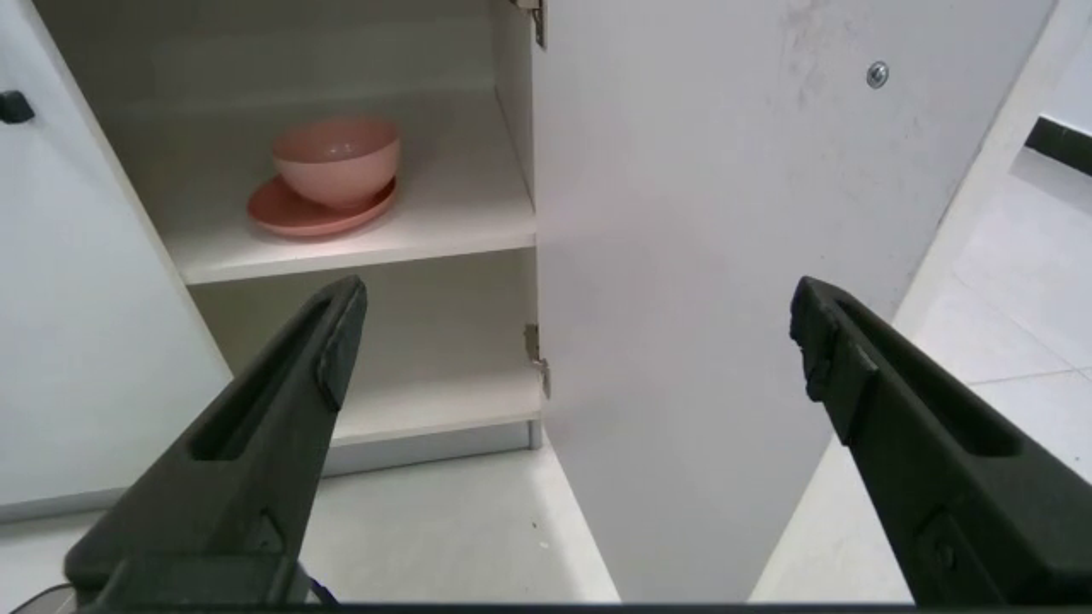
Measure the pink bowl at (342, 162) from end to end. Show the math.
Real span: about 12.4 cm
Endpoints: (275, 162), (396, 162)
Apparent span = 396 - 275 = 121 px
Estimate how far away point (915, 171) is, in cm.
17.2
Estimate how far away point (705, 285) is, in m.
0.300
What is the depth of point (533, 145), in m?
0.550
